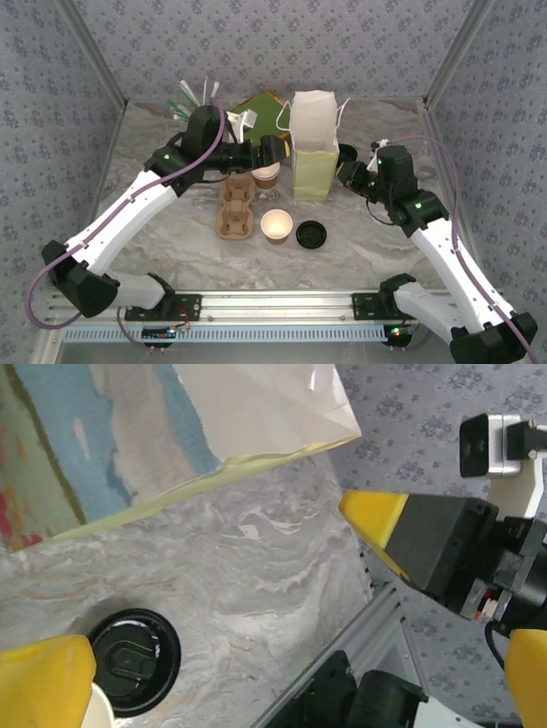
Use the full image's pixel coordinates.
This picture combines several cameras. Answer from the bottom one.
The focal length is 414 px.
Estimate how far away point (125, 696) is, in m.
0.357
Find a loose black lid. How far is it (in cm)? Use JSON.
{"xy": [133, 657], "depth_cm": 37.1}
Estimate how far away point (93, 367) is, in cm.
18.9
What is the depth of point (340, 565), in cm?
66.6
